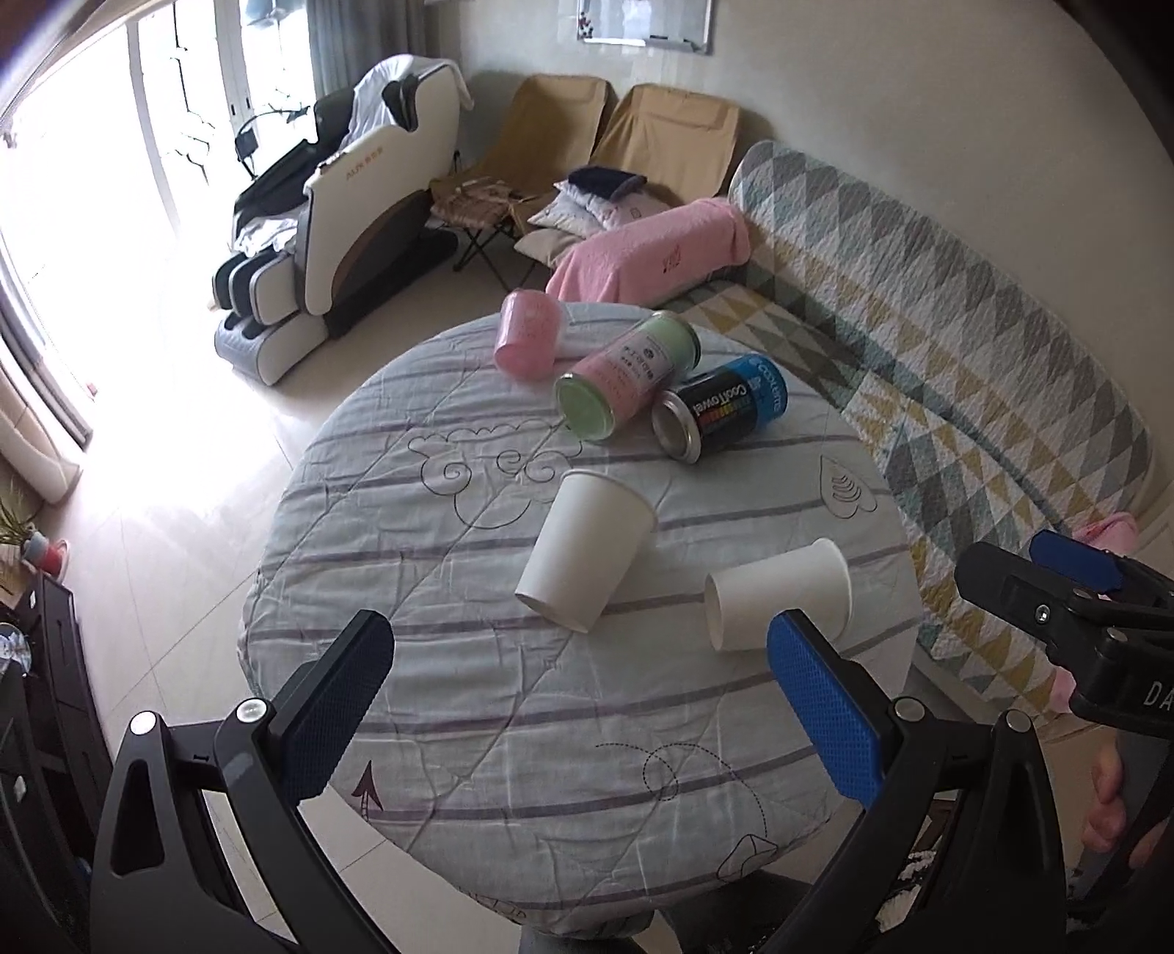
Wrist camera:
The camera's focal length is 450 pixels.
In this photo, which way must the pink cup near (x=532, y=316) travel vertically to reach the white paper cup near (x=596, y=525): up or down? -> Down.
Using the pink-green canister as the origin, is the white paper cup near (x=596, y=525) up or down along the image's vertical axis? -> Down.
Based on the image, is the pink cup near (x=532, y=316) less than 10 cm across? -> Yes.
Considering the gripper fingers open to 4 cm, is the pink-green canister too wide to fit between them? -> Yes.
